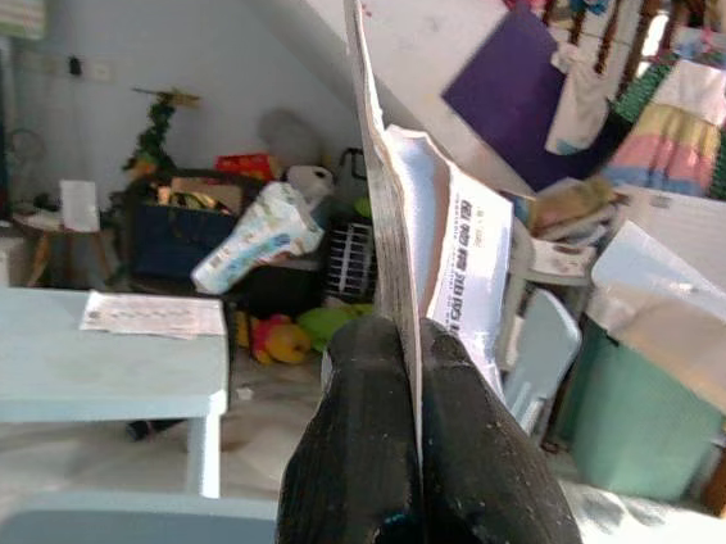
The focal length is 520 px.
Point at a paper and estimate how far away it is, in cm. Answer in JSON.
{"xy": [136, 314], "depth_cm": 119.5}
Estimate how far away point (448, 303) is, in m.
0.13
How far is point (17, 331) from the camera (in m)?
1.04
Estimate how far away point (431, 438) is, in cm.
6.4
